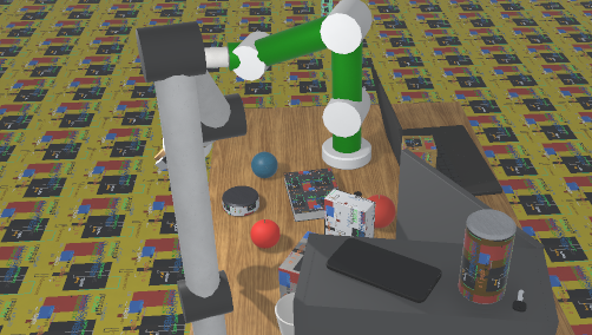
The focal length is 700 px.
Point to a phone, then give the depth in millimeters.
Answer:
(385,269), 1012 millimeters

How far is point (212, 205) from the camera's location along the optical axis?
1681 mm

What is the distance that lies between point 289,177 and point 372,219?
381 millimetres

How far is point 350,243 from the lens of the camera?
3.496 feet

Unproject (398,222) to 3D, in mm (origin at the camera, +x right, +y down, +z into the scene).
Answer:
(205, 111, 1396)

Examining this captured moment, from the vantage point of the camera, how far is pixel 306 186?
169.3 centimetres

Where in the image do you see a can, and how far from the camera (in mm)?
(486,256), 905 mm

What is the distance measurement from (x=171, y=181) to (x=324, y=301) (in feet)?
0.906

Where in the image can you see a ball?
(264, 164)

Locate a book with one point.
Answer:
(309, 192)

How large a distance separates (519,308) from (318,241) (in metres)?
0.319

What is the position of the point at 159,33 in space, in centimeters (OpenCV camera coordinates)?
(-16.9, -16.7, 89.6)

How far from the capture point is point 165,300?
2.670 m

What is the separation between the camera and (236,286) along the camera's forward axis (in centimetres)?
144.1

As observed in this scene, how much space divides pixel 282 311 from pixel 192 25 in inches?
23.51

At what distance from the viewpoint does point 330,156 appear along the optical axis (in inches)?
70.57

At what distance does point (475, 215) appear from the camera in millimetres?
927

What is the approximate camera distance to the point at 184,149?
97.3 cm
